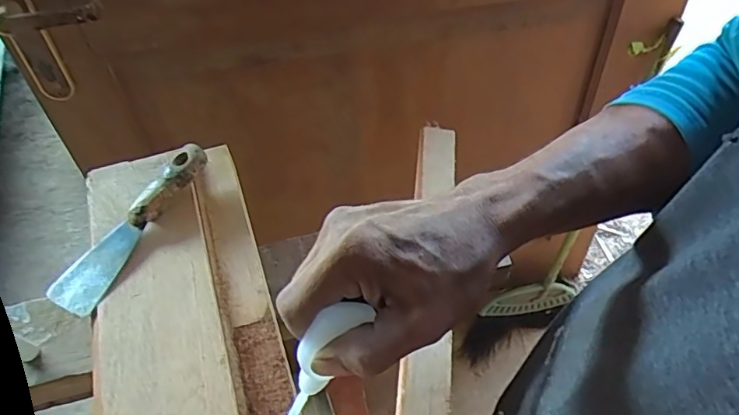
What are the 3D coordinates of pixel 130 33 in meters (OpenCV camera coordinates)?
(-0.328, -0.238, 0.754)

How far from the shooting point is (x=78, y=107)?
0.834m

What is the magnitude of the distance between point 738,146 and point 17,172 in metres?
1.933

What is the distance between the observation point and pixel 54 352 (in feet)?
1.486

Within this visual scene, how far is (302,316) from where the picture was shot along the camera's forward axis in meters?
0.282

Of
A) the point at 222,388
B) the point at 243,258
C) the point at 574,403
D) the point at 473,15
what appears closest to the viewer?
the point at 574,403

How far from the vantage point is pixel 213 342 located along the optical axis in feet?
1.283

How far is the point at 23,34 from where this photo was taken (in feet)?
2.296

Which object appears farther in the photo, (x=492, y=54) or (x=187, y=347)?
(x=492, y=54)

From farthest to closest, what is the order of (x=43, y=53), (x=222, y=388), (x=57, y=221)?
(x=57, y=221), (x=43, y=53), (x=222, y=388)

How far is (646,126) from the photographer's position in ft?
1.086

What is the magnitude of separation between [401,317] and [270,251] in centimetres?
24.8

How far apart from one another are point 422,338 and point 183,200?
27.7 cm

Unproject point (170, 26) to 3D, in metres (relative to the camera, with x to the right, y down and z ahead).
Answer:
(-0.275, -0.251, 0.760)

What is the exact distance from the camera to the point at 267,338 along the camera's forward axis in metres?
0.404

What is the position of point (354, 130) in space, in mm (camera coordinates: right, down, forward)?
(-27, -139, 991)

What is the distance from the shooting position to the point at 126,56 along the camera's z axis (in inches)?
31.06

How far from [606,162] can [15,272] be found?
1.631 meters

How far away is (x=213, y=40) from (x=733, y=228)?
2.418 feet

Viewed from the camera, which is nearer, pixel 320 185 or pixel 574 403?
pixel 574 403

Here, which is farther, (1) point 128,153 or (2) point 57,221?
(2) point 57,221

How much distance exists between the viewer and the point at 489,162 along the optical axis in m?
1.019

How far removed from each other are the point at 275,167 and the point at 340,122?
0.161 meters
